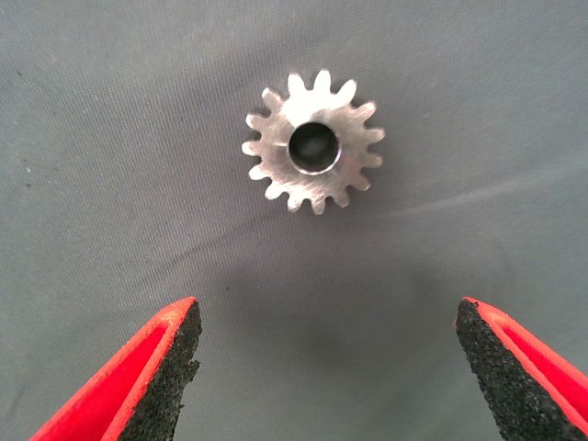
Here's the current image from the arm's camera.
The spot at pixel column 341, row 22 appears at a camera distance of 11 cm.
The spot at pixel column 357, row 158 appears at a camera distance of 11 cm.
The photo places the spot at pixel column 363, row 357 at a depth of 17 cm.
